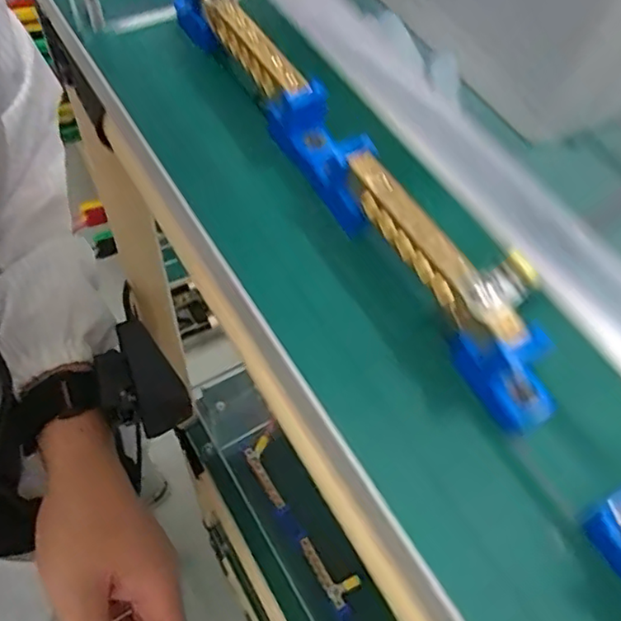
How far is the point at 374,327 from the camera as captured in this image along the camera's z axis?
0.161m

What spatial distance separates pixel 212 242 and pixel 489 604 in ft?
0.379

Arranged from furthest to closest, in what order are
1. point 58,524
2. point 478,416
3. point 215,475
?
point 215,475
point 58,524
point 478,416

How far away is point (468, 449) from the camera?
145mm

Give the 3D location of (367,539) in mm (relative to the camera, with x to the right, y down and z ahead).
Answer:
(15, 61, 157)

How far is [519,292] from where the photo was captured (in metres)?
0.144

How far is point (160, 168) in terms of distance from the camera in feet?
0.616

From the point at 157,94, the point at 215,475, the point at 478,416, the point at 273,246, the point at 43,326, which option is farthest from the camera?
the point at 215,475

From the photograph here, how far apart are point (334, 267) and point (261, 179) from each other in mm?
41

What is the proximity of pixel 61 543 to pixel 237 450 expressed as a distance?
290 mm

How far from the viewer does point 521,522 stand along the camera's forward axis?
13.6 centimetres

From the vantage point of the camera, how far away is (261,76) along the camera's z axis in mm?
190

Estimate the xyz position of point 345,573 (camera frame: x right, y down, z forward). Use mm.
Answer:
(31, 235, 531)

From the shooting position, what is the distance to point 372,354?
156 millimetres

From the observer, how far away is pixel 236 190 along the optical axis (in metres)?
0.186

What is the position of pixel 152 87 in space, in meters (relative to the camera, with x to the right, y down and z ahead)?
(-0.056, -0.079, 0.211)

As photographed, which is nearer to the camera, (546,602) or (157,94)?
(546,602)

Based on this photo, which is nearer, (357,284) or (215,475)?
(357,284)

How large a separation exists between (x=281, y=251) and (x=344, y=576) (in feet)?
1.448

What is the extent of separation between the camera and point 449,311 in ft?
0.499

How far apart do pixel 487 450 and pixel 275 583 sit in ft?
1.517

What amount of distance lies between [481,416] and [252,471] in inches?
18.23

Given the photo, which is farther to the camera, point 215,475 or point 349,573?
point 215,475
